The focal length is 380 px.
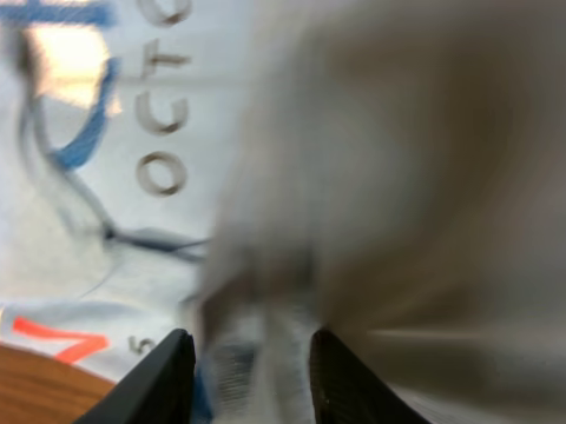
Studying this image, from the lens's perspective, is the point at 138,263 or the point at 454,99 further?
the point at 138,263

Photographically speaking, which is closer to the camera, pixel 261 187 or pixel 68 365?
pixel 261 187

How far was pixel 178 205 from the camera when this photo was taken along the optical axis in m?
0.121

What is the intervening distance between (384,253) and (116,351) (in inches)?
5.08

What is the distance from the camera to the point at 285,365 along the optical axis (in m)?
0.127

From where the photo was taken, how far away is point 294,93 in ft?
0.348

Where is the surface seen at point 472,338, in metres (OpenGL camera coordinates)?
(0.053, -0.036, -0.113)

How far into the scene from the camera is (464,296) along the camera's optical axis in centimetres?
11.0

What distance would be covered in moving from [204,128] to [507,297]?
0.096 m

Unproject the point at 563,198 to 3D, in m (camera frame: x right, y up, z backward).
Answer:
(0.066, 0.003, -0.096)

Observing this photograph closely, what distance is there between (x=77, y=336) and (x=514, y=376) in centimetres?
17.0

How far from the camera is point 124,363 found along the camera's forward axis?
0.167 meters

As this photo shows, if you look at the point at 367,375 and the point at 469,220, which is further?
the point at 469,220

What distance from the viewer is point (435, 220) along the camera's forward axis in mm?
106

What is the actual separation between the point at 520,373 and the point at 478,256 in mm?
37

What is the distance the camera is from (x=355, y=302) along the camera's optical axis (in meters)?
0.117

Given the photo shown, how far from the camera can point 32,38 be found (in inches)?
4.86

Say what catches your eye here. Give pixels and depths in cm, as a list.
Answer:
- shirt [112, 140]: 11.8 cm
